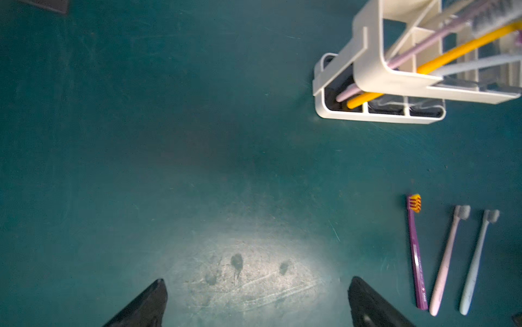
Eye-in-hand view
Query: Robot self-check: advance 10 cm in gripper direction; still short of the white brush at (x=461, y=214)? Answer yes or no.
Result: yes
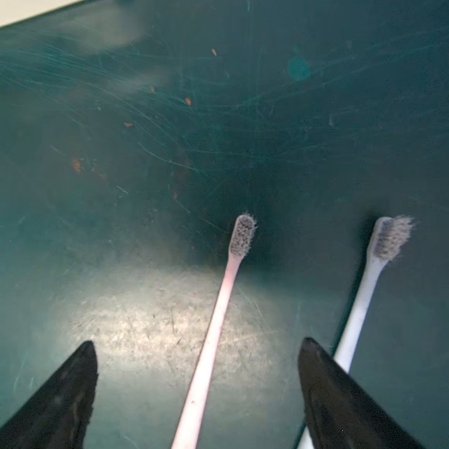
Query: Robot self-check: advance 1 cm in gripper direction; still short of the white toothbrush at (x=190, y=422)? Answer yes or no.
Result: yes
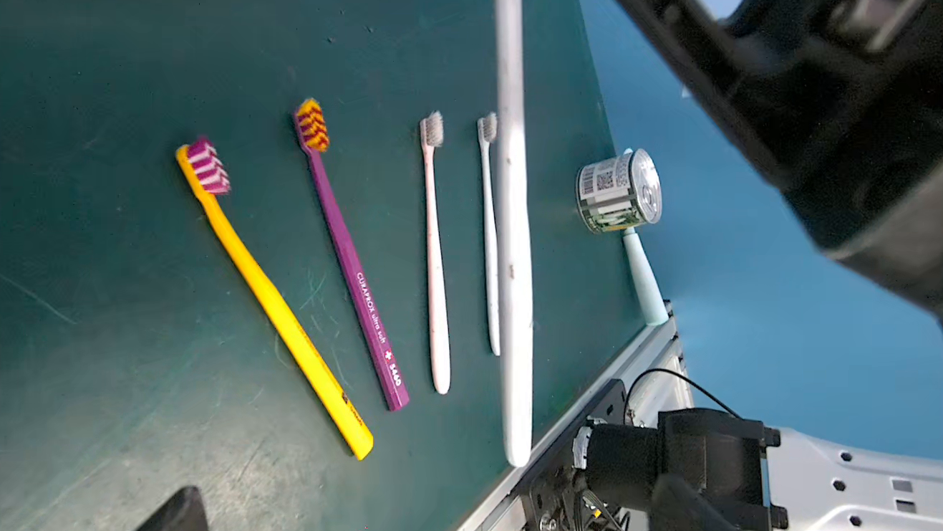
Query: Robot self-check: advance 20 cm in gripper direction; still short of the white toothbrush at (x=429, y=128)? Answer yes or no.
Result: yes
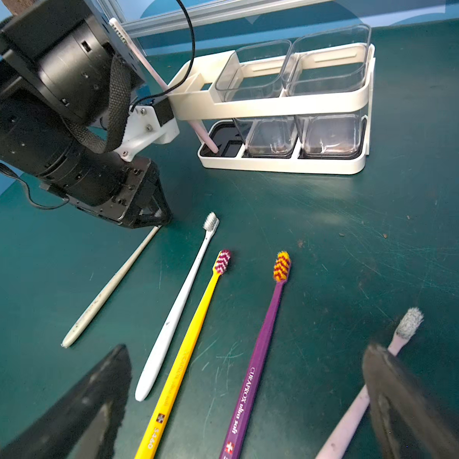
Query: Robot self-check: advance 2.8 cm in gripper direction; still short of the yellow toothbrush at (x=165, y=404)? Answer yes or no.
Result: yes
